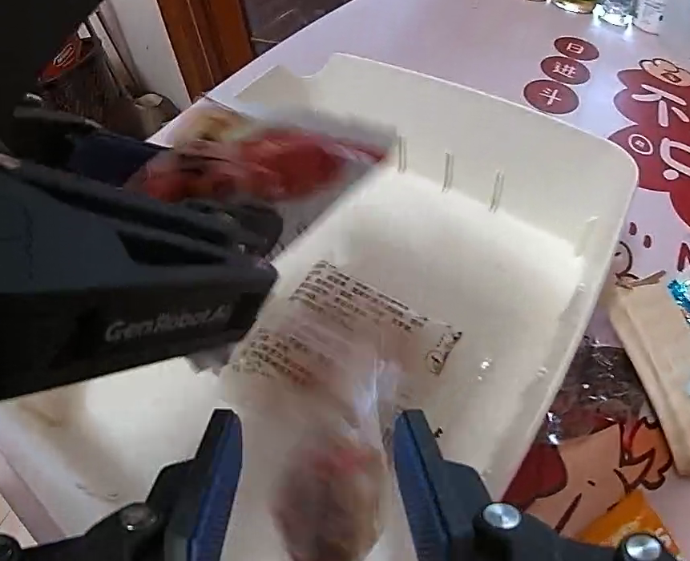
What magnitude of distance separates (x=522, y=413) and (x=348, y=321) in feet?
0.330

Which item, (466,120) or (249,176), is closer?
(249,176)

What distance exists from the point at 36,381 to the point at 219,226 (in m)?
0.064

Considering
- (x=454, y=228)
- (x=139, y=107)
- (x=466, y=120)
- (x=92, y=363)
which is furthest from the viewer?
(x=139, y=107)

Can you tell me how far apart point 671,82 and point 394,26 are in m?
0.341

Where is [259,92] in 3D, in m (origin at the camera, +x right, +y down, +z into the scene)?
(-0.057, -0.128, 0.313)

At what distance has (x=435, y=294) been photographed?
297 mm

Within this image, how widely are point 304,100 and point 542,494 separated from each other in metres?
0.306

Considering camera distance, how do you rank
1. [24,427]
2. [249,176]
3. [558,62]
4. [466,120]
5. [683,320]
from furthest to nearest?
[558,62]
[466,120]
[683,320]
[24,427]
[249,176]

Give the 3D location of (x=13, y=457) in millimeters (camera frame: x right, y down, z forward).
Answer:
(-143, 76, 167)

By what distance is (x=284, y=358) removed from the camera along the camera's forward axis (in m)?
0.232

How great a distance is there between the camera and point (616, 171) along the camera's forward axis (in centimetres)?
24.5

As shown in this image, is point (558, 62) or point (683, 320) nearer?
point (683, 320)

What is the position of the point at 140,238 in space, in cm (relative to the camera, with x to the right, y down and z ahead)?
(-3.7, -0.8, 8.3)

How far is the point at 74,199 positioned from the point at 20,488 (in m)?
0.255

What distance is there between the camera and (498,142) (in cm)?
29.4

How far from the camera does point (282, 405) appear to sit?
0.748 feet

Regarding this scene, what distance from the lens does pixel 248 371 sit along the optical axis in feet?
0.777

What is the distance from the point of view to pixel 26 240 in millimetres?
59

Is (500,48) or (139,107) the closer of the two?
(500,48)

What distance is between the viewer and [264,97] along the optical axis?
0.319 metres

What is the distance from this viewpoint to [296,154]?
154 mm

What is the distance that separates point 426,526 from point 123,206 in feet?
0.284
